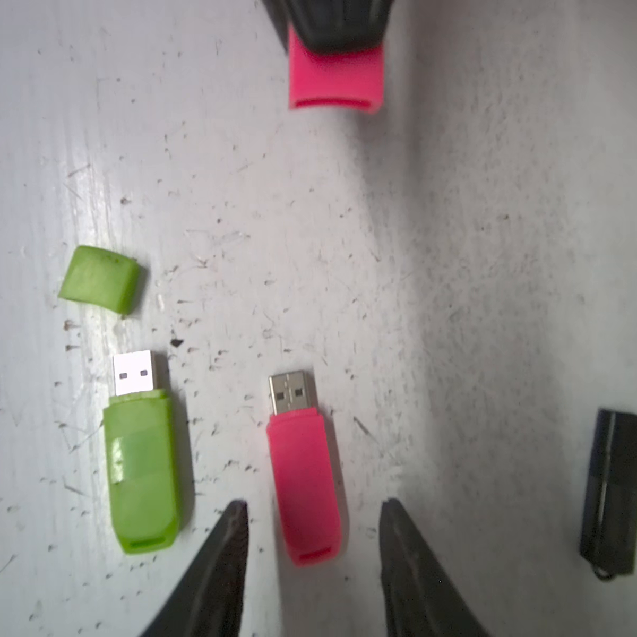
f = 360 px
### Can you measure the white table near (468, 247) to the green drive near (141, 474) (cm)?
roughly 13.2 centimeters

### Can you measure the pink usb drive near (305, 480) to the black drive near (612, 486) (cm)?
roughly 10.8 centimeters

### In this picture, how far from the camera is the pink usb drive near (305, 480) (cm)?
roughly 11.3 centimeters

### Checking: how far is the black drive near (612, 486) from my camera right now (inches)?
roughly 4.9 inches

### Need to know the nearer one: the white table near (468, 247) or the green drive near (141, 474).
the green drive

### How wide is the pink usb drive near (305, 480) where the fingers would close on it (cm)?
roughly 1.9 centimeters

